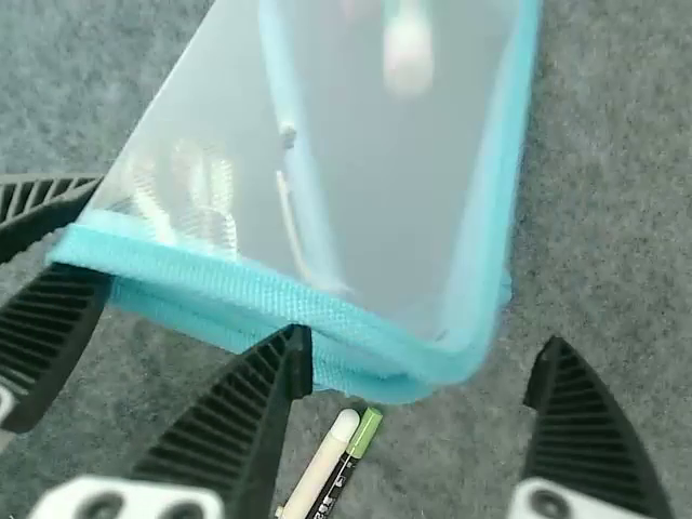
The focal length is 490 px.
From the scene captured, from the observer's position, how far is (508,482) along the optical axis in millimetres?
261

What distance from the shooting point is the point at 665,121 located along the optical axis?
0.254m

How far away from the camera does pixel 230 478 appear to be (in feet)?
0.270

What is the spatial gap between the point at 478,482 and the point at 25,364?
0.223 m

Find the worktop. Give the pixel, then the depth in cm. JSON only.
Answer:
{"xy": [606, 162], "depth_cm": 25.4}

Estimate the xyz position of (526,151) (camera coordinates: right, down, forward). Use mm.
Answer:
(88, -56, 251)

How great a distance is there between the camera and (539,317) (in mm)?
257

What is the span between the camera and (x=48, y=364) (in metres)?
0.125

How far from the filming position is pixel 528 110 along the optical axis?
0.817 ft

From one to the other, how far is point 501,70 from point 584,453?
0.208m

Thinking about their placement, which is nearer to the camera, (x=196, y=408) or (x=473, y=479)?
(x=196, y=408)

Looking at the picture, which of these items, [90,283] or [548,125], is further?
[548,125]

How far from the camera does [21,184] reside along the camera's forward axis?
0.159 metres

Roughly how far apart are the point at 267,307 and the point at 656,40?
0.246m

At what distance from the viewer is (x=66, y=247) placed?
0.146 metres

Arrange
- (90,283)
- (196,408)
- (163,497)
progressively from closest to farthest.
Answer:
(163,497) → (196,408) → (90,283)

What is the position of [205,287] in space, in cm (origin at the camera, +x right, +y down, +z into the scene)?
(-4.4, 0.8, 14.3)

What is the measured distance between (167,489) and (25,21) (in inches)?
9.96
